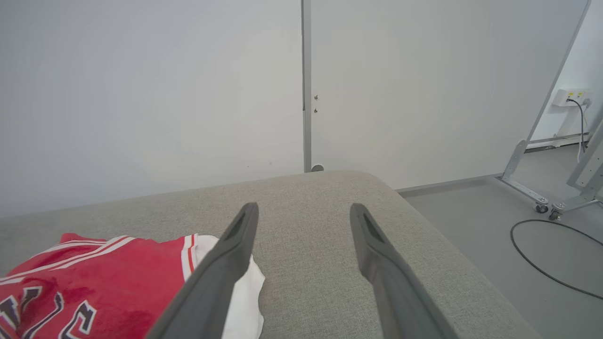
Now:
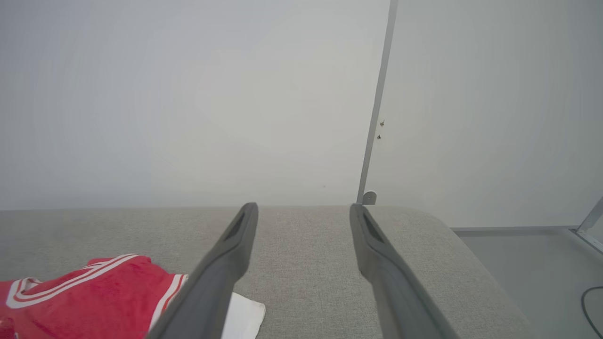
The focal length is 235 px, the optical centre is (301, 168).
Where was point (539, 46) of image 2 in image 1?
[441, 13]
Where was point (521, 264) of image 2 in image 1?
[458, 212]
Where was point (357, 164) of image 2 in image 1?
[299, 137]
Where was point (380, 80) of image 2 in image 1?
[306, 54]
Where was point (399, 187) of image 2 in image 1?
[342, 157]
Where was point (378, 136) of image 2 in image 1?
[314, 110]
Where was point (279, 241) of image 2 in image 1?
[222, 210]
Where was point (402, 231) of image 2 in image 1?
[338, 186]
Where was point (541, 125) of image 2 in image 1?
[455, 86]
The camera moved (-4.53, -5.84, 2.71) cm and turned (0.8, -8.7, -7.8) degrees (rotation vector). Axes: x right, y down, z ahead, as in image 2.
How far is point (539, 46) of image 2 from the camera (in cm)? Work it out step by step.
In image 1: (441, 13)
Lens distortion: too large to triangulate
Depth by eye ≈ 52.2 cm
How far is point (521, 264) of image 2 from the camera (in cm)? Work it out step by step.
In image 1: (458, 212)
Lens distortion: too large to triangulate
Depth by eye ≈ 79.5 cm
